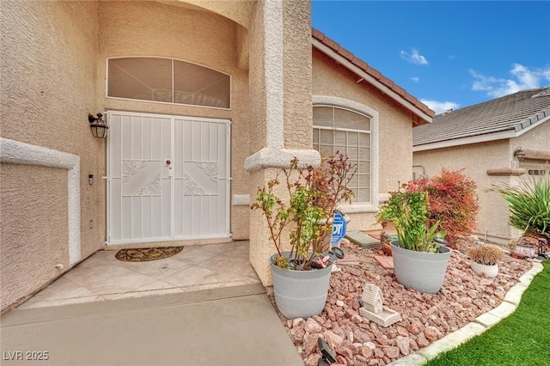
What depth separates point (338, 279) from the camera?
10.7 ft

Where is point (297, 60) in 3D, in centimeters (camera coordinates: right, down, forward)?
(33, -177, 314)

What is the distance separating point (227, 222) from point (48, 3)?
472cm

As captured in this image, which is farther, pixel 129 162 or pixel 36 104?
pixel 129 162

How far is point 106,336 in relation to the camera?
2156mm

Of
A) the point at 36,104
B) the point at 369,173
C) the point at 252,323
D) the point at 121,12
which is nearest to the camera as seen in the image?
the point at 252,323

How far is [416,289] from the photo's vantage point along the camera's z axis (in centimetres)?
306

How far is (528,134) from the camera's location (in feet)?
22.9

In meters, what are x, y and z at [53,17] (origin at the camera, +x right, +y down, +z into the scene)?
(-3.35, -2.51, 3.29)

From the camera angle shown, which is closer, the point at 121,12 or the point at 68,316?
the point at 68,316

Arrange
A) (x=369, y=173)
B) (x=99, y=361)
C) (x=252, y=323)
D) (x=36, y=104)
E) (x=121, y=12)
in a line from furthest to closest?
(x=369, y=173)
(x=121, y=12)
(x=36, y=104)
(x=252, y=323)
(x=99, y=361)

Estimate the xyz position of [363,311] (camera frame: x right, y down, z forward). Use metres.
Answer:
(1.02, 1.48, 2.50)

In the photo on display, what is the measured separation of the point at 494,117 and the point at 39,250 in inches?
526

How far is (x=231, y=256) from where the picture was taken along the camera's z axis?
4.33 metres

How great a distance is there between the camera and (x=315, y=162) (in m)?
3.21

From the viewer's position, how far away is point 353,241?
5.14 meters

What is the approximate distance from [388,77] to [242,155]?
461 centimetres

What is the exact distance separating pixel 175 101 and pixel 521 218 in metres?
9.18

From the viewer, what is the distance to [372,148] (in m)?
6.33

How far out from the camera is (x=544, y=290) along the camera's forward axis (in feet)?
11.2

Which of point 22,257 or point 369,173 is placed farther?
point 369,173

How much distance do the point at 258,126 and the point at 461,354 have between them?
11.4 ft

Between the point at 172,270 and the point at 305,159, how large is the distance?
286 cm
